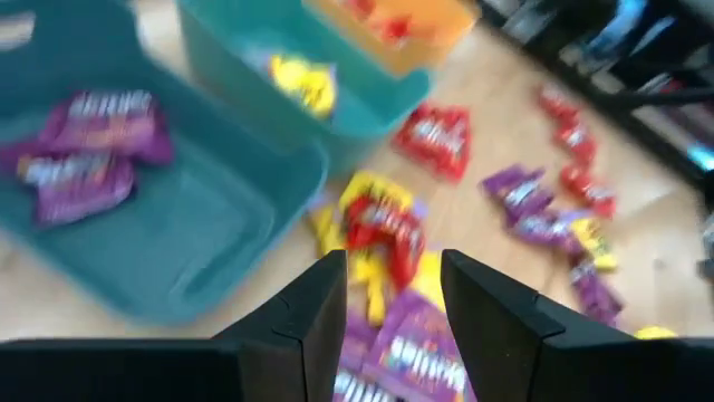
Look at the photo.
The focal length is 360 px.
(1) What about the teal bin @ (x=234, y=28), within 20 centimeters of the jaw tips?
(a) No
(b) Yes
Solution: a
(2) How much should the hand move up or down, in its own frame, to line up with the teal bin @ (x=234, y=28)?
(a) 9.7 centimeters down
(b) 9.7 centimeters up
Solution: b
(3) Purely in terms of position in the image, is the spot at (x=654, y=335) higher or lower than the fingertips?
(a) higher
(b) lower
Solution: b
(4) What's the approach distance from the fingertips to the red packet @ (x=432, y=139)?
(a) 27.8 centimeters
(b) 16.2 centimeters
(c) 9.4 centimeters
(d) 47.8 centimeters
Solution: a
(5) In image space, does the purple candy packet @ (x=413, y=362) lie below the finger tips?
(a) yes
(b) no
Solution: a
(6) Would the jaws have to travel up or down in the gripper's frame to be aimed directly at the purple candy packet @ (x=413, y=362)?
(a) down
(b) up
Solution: a
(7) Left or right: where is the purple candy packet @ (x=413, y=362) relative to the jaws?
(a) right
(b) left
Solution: a
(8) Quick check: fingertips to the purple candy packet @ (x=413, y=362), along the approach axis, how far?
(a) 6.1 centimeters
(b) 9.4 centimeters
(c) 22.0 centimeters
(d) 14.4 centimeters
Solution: b
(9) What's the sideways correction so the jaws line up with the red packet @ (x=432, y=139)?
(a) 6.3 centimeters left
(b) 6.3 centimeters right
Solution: b
